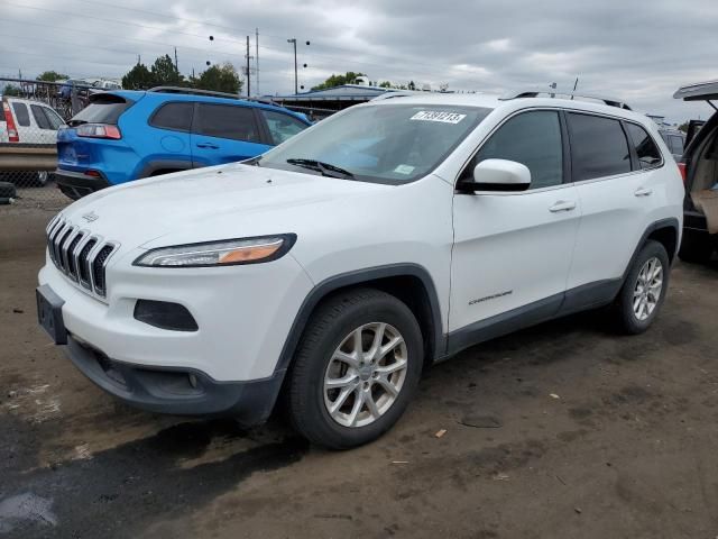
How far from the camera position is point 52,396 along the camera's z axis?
3488 mm

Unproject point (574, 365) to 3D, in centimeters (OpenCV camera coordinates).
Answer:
(151, 67, 427)

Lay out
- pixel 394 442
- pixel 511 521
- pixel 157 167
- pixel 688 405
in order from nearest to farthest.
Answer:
pixel 511 521, pixel 394 442, pixel 688 405, pixel 157 167

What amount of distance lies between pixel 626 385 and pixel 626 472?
1142 mm

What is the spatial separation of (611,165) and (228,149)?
4562mm

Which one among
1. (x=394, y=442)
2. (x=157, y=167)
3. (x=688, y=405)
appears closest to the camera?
(x=394, y=442)

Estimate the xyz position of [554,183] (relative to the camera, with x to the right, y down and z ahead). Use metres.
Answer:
(1.23, -0.54, 3.84)

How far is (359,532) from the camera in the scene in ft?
8.02

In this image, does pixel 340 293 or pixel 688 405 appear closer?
pixel 340 293

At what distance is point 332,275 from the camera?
2.66 m

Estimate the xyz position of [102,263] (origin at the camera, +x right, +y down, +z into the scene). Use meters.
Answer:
(-1.10, -0.03, 2.62)

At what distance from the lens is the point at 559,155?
3.92 m

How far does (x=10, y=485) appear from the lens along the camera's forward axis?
8.75 feet

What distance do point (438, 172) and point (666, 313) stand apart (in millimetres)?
3646

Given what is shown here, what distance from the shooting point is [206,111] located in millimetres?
7375

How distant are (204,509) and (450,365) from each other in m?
2.10

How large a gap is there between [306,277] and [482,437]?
1386mm

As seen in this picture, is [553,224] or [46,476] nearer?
[46,476]

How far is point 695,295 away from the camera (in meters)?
6.38

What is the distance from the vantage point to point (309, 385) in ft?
8.85

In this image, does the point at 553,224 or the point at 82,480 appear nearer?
the point at 82,480

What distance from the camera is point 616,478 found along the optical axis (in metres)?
2.89

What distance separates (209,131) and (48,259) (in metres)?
4.29
